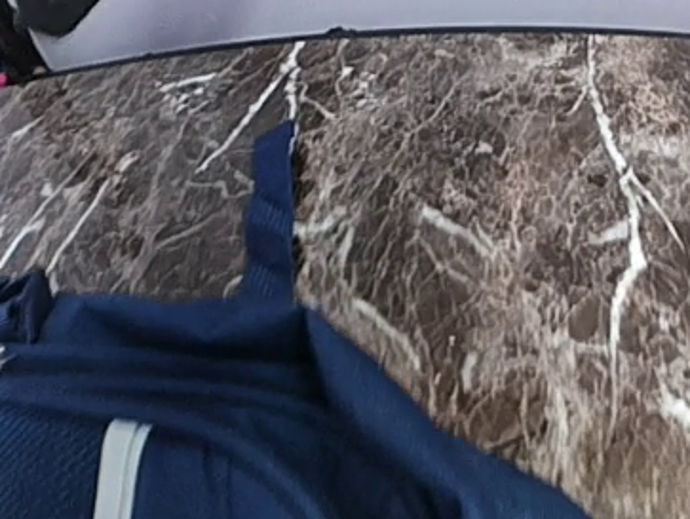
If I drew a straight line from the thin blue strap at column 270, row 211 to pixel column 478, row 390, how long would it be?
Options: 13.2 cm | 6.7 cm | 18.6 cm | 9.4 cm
13.2 cm
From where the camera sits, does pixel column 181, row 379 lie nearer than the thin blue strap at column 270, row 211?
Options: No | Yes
Yes
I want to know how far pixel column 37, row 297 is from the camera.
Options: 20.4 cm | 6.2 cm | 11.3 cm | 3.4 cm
20.4 cm
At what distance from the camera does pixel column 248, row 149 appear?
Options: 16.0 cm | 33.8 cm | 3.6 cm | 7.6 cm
33.8 cm
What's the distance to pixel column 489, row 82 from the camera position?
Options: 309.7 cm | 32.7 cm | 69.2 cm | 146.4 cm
32.7 cm
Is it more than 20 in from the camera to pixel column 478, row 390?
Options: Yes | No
No
